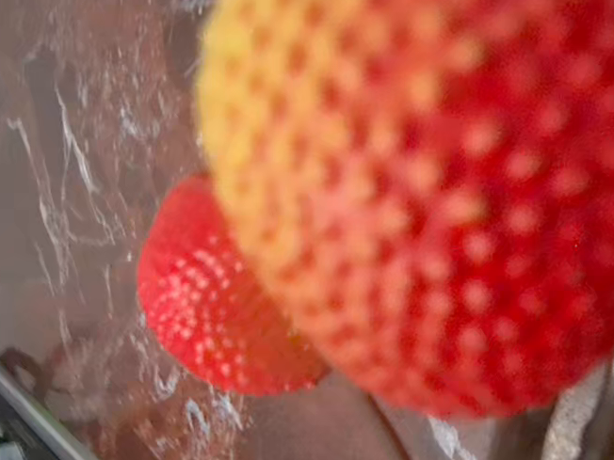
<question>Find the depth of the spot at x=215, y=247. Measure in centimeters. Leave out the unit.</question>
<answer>9.7</answer>
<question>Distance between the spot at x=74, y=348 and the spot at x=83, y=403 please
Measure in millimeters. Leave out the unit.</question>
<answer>23</answer>
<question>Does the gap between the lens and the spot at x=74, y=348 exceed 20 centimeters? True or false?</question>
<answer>True.</answer>
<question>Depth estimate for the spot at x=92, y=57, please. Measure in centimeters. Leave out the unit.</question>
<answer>28.8</answer>
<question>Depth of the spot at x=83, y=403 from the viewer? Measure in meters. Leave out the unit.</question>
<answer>0.302</answer>
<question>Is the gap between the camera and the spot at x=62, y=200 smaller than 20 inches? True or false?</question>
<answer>True.</answer>
